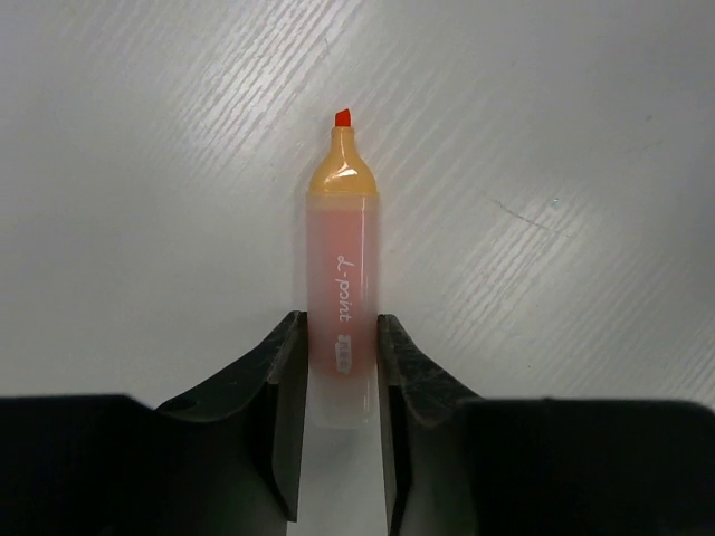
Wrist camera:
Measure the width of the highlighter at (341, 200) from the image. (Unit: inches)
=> About 0.9 inches, judging by the image.
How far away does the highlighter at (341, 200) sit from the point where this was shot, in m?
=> Estimated at 0.137 metres.
